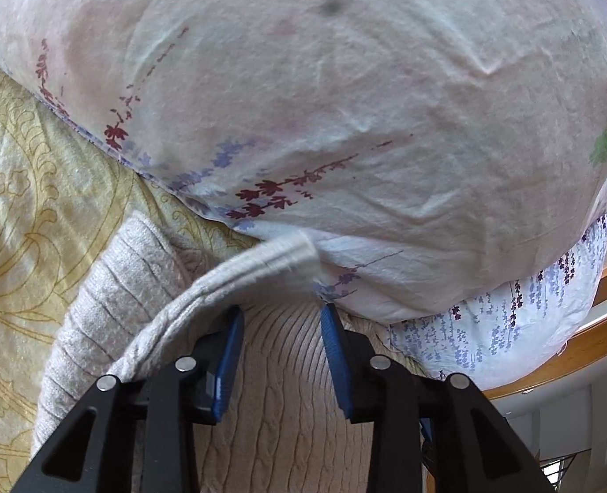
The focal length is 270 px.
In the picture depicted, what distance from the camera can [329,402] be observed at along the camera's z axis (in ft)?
0.56

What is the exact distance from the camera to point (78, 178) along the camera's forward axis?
0.09m

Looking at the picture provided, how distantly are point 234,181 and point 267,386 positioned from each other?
0.10 m

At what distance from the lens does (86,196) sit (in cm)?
9.0

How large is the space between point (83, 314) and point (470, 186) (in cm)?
13.9

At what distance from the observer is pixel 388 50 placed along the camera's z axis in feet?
0.15

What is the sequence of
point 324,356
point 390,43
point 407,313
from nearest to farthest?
point 390,43, point 324,356, point 407,313

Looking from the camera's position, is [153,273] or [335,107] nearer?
[335,107]

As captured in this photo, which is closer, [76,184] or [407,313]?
[76,184]

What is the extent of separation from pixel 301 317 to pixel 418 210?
101 mm

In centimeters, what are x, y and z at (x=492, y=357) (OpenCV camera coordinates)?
(27.8, 15.9, 29.9)

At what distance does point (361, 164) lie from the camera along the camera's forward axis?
0.08 m

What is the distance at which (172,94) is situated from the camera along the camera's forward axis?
61mm

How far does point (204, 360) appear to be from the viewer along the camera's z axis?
0.232 feet

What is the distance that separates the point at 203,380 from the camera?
0.208ft

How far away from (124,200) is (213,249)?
5.6cm

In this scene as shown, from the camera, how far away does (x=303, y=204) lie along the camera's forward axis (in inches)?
4.08

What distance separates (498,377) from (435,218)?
1.445 feet

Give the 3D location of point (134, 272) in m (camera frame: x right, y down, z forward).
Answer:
(-0.059, 0.009, 0.082)

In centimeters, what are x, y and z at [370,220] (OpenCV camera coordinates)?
(2.6, -1.0, 10.3)

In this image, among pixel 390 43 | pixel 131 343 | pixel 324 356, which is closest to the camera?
pixel 390 43

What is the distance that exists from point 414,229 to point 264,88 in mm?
76
